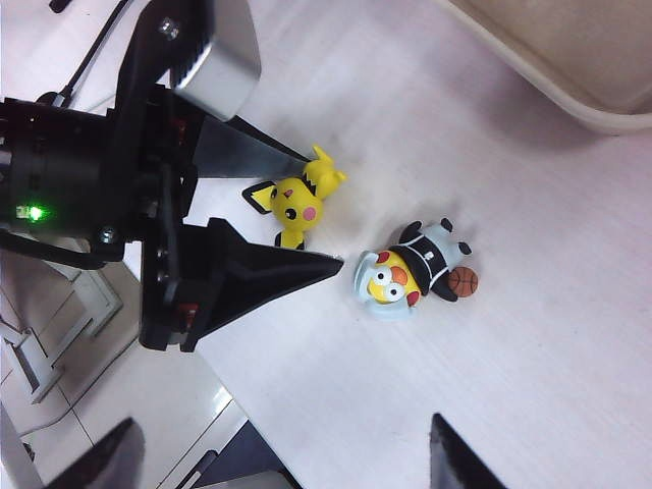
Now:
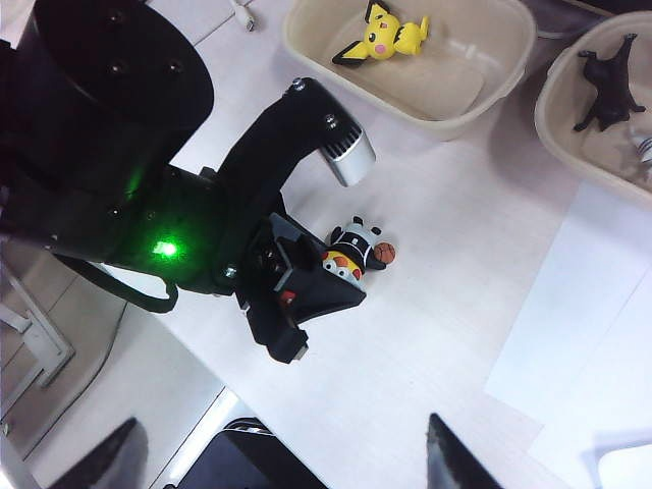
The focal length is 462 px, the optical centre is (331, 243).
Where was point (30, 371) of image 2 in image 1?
[79, 319]
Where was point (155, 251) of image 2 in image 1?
moved
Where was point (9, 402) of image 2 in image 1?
[60, 348]
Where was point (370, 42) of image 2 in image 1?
out of view
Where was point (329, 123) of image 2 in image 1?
moved
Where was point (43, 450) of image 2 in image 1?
[91, 398]
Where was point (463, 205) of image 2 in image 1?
[629, 239]
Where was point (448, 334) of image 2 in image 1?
[596, 434]
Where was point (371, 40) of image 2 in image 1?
out of view
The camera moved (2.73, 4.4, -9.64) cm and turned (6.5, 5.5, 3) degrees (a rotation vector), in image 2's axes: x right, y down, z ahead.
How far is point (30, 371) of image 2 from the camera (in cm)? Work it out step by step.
In image 1: (79, 319)
Lens distortion: small
With the camera's turn undone = (79, 319) rotated by (-6.5, -5.5, -3) degrees = (16, 396)
Disparity in y = 396 - 371 = 25 px
Pixels from centre = 396 - 243 = 153 px
Depth = (focal length * move down - pixels from centre * move ahead) / disparity = (462 * 4.4 - 153 * (-9.64)) / 25 = (2032.8 - (-1474.92)) / 25 = 3507.72 / 25 = 140.3 cm
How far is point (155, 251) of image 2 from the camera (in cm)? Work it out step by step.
In image 1: it moved, so can't triangulate
Estimated depth ~ 19.7 cm
